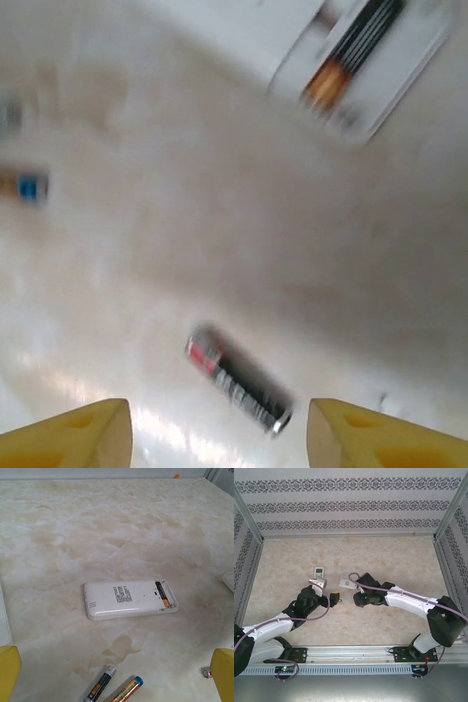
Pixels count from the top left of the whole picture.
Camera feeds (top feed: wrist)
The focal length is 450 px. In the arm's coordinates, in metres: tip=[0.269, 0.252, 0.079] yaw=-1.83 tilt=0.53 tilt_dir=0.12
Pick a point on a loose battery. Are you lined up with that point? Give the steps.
Loose battery: at (237, 380)
Spot straight below the gripper: (257, 357)
Offset right in the picture: about -0.007 m
Offset up in the picture: about -0.008 m
Picture right, in the arm's axes = (cos(yaw), sin(yaw)) = (cos(-1.83), sin(-1.83)) = (-0.256, -0.967)
Picture up, in the arm's axes = (-sin(yaw), cos(yaw)) = (0.967, -0.256)
Move = offset right * picture right + offset up * picture up = -0.007 * (-0.256, -0.967) + (-0.008) * (0.967, -0.256) = (-0.006, 0.009) m
New position = tip + move = (0.269, 0.252) + (-0.006, 0.009) = (0.263, 0.261) m
Length of the move = sqrt((-0.006)^2 + 0.009^2) = 0.011 m
Lined up (within 0.02 m)? 0.011 < 0.02, so yes
